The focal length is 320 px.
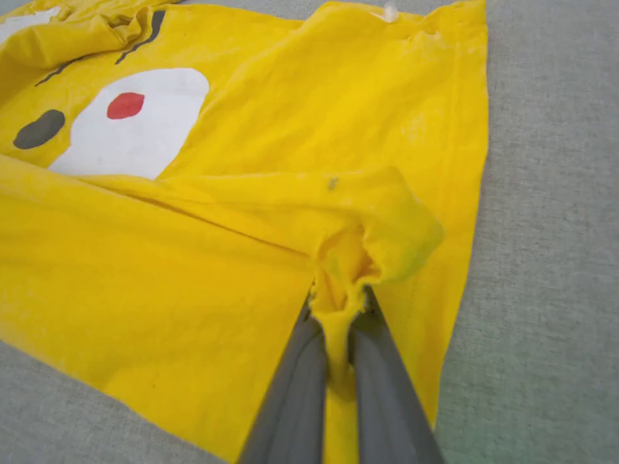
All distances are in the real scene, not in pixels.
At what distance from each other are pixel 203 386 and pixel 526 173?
0.16 metres

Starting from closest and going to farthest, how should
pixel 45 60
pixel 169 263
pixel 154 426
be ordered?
pixel 154 426, pixel 169 263, pixel 45 60

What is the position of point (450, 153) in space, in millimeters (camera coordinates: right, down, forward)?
(64, -36, 142)

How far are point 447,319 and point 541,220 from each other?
0.06 metres

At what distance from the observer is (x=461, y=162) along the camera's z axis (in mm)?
139

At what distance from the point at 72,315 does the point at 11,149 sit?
0.13 meters

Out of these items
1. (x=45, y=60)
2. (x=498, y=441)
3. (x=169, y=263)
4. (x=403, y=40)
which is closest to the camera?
(x=498, y=441)

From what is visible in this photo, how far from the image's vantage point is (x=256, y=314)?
0.414 feet

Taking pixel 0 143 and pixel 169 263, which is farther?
pixel 0 143

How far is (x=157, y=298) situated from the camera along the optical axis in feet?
0.46

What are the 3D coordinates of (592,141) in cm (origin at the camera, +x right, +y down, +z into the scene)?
(12.9, -4.2, 13.3)

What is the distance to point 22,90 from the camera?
0.24 m

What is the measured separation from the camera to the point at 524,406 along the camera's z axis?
0.09 m

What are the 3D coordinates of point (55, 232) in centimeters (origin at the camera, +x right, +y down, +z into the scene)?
(-12.2, 0.0, 16.4)

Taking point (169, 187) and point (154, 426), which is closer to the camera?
point (154, 426)

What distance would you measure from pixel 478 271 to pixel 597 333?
4.5 cm

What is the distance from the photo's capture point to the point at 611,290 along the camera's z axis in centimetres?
10.2

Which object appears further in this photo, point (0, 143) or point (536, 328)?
point (0, 143)

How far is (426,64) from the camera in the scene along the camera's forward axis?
16.8 centimetres

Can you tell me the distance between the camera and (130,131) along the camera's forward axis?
192 millimetres

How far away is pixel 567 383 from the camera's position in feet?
0.30

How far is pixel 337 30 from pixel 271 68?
43 millimetres

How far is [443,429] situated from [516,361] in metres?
0.03
